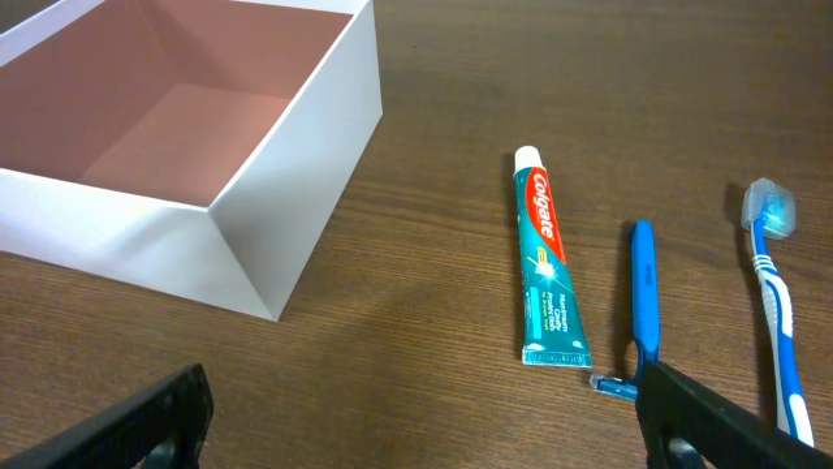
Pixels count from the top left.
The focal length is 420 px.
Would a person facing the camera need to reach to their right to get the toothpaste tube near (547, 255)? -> no
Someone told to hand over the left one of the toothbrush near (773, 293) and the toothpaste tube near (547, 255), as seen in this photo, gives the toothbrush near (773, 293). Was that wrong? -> yes
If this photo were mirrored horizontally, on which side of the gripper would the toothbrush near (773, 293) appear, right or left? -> left
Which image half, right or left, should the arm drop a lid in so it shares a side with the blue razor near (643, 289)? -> right
